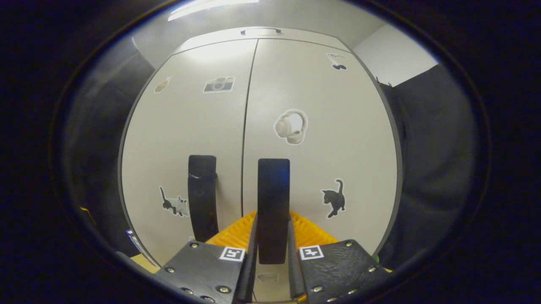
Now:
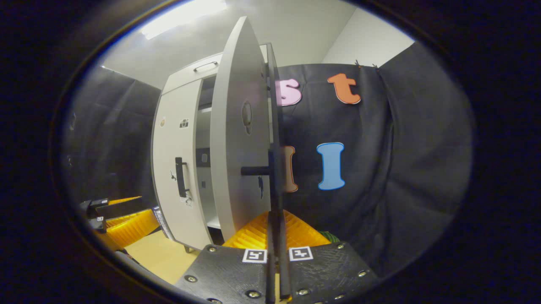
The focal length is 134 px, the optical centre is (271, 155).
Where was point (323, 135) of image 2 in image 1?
hidden
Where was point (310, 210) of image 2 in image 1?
hidden
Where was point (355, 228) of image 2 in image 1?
hidden
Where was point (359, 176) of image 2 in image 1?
hidden
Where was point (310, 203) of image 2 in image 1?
hidden
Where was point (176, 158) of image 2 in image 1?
[191, 160]
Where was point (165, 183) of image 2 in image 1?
[149, 206]
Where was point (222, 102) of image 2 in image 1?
moved
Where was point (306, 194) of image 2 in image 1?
hidden
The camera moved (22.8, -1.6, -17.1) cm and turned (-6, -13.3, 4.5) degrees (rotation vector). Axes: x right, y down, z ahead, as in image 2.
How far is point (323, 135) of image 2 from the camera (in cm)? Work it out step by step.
Same point in image 1: hidden, so can't triangulate
Estimated depth ≈ 60.5 cm
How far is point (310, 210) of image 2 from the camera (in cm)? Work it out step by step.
Same point in image 1: hidden, so can't triangulate
Estimated depth ≈ 62.3 cm
